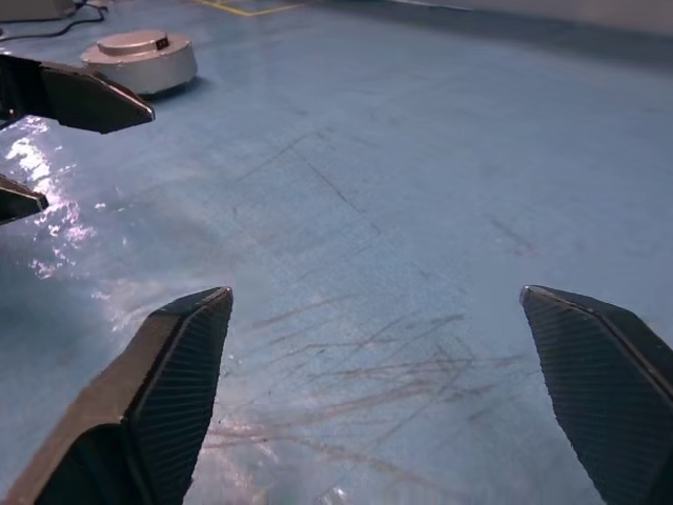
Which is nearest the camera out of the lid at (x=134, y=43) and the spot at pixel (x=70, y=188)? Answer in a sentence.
Looking at the lid at (x=134, y=43) and the spot at pixel (x=70, y=188), what sits nearer the lens is the spot at pixel (x=70, y=188).
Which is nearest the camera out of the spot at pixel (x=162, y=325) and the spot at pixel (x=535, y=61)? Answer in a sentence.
Looking at the spot at pixel (x=162, y=325) and the spot at pixel (x=535, y=61), what sits nearer the lens is the spot at pixel (x=162, y=325).
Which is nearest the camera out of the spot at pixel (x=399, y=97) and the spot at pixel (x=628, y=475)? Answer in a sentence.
Looking at the spot at pixel (x=399, y=97) and the spot at pixel (x=628, y=475), what sits nearer the lens is the spot at pixel (x=628, y=475).
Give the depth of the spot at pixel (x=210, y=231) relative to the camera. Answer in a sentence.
The distance between the lens and the spot at pixel (x=210, y=231) is 208 millimetres.
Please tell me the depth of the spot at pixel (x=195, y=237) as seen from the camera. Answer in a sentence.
Relative to the camera, the spot at pixel (x=195, y=237) sits at a depth of 206 millimetres.
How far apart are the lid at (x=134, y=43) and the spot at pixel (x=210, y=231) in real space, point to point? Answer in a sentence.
Going straight from the lid at (x=134, y=43) to the spot at pixel (x=210, y=231) covers 232 millimetres.
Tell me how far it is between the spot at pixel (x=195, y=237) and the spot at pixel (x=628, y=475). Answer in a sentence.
Taking depth into account, the spot at pixel (x=195, y=237) and the spot at pixel (x=628, y=475) are 186 millimetres apart.
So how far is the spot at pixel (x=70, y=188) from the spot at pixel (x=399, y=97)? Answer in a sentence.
The segment joining the spot at pixel (x=70, y=188) and the spot at pixel (x=399, y=97) has a length of 237 millimetres.
